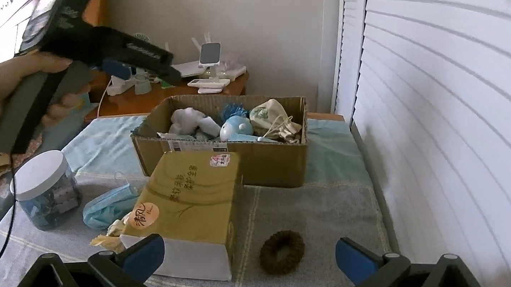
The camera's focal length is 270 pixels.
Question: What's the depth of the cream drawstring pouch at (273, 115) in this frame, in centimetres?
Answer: The camera is 37.5 cm from the cream drawstring pouch at (273, 115).

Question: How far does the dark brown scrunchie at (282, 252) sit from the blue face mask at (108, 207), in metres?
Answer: approx 0.205 m

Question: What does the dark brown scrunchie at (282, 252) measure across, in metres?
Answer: My estimate is 0.043 m.

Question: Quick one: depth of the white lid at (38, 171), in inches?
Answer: Approximately 11.0 in.

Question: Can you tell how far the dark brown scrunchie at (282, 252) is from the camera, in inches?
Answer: About 9.9 in.

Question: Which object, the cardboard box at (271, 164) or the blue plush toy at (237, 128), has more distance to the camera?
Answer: The blue plush toy, it's more distant.

